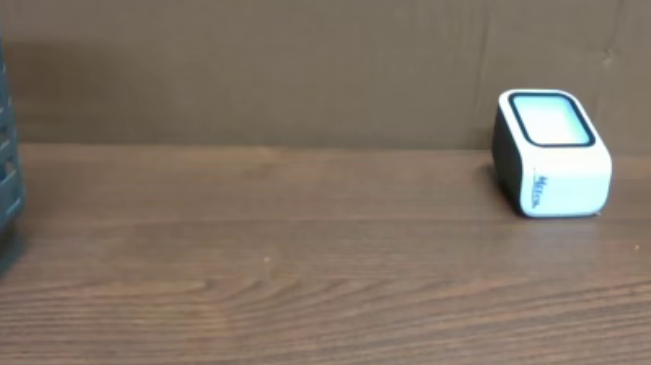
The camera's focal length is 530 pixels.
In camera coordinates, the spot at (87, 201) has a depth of 51.3 cm.
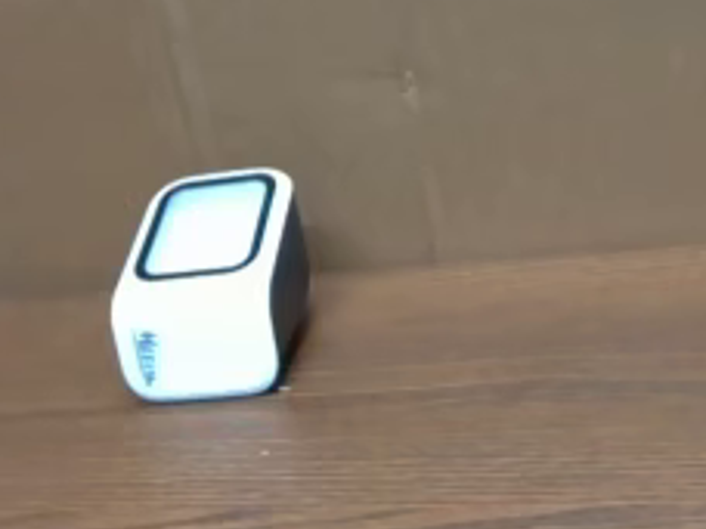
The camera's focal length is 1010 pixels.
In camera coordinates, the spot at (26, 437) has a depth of 54.6 cm.
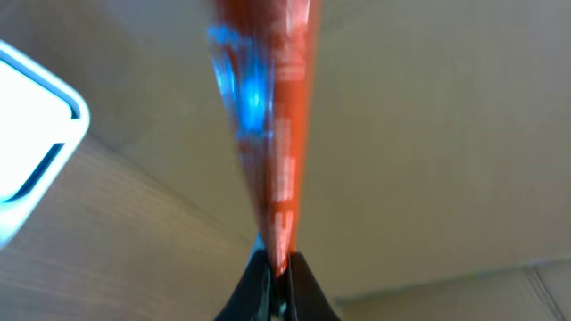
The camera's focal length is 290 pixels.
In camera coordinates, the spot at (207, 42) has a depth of 25.3 cm.
